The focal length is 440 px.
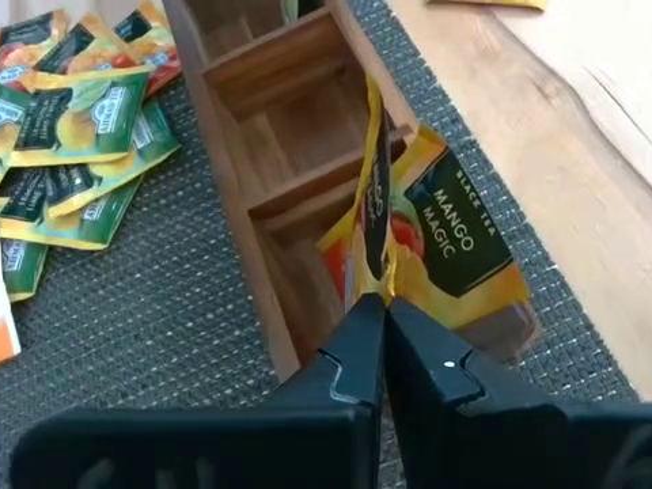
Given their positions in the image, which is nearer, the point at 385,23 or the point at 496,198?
the point at 496,198

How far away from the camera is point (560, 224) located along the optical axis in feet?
0.598

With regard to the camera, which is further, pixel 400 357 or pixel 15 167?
pixel 15 167

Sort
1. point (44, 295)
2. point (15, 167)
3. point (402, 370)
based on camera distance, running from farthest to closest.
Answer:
point (15, 167) → point (44, 295) → point (402, 370)

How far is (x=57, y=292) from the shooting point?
0.234m

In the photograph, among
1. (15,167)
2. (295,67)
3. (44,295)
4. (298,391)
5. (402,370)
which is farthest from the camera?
(15,167)

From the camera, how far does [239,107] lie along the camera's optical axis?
0.733 feet

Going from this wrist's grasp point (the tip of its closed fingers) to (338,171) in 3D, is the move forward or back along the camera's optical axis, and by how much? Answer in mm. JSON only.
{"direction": "forward", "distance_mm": 61}

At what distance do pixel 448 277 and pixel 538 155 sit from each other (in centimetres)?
10.8

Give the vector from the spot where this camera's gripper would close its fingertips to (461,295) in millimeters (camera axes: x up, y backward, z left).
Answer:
(4, -12, -21)

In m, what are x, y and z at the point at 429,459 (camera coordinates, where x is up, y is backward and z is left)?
(-0.035, -0.071, -0.017)

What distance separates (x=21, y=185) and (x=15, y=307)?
74mm

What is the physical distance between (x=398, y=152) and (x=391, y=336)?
0.285 ft

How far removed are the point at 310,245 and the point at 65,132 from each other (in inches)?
7.00

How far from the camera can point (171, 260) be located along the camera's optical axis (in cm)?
22.4

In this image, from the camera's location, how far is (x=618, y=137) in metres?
0.190

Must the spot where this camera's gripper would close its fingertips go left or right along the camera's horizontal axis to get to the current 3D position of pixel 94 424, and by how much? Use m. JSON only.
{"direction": "left", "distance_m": 0.034}

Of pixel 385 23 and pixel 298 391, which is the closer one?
pixel 298 391

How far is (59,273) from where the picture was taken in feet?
0.782

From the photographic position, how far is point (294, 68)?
215 mm

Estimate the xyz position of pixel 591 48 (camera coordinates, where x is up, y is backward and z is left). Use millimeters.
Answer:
(97, -210, -131)

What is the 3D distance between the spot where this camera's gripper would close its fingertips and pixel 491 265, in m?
0.034

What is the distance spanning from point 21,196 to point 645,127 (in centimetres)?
32.4

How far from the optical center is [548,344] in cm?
16.6

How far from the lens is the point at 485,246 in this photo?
12.1 centimetres

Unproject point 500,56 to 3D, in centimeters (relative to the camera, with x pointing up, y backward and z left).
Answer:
(9.6, -22.1, -8.9)

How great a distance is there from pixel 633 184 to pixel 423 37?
13.0cm
